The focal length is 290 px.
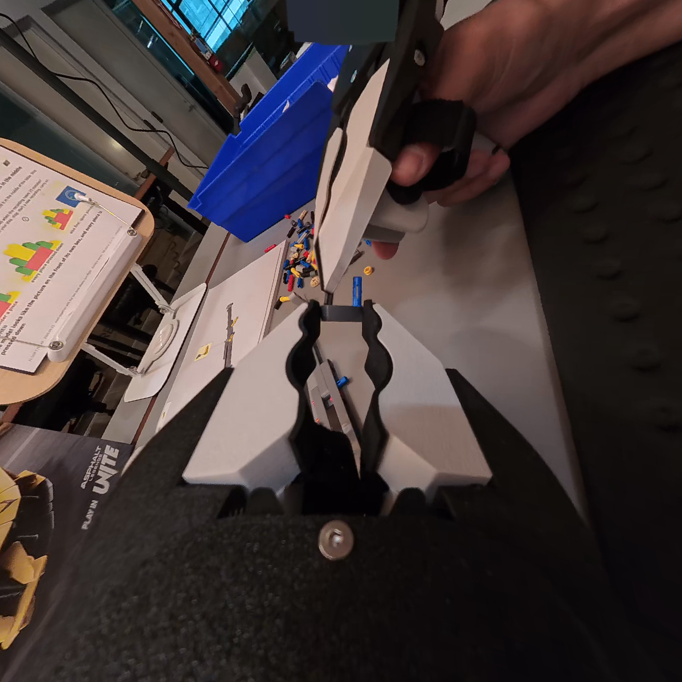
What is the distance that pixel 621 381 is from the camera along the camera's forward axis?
107mm

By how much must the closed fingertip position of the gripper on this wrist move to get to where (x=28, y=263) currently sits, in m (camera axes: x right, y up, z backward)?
(-0.403, 0.085, -0.216)

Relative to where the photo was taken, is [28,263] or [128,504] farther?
[28,263]

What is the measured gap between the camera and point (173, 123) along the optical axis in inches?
172.83

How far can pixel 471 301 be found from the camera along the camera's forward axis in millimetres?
183

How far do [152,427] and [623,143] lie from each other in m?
0.529

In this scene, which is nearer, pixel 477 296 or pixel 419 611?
pixel 419 611

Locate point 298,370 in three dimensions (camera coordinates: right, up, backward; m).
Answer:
(-0.015, -0.010, -0.100)

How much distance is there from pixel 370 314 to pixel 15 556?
437mm

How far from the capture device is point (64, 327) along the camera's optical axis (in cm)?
35.0

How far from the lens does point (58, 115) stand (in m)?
3.297

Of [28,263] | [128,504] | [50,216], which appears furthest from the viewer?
[50,216]

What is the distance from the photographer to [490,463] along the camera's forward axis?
2.62 inches

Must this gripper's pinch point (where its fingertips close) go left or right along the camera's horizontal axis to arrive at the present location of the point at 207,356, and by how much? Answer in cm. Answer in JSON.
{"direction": "left", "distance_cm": 17.9}

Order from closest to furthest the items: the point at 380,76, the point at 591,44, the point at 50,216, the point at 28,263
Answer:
the point at 380,76 → the point at 591,44 → the point at 28,263 → the point at 50,216

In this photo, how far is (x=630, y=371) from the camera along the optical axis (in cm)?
10.7

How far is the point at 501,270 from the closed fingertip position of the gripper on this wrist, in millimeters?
109

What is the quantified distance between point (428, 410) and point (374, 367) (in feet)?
0.096

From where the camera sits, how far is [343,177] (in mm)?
134

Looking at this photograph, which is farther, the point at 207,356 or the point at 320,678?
the point at 207,356

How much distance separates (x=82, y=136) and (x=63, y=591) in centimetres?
506.2

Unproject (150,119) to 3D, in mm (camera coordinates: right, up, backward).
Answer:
(-2738, 3188, -4119)

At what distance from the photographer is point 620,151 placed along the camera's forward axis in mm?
147

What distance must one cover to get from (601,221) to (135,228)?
0.562m

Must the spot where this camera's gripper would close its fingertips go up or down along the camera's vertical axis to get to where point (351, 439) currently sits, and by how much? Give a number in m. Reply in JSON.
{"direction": "down", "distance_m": 0.078}

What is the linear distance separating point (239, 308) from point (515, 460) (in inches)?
14.77

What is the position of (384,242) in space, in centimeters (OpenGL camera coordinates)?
(2.7, 6.1, -17.7)
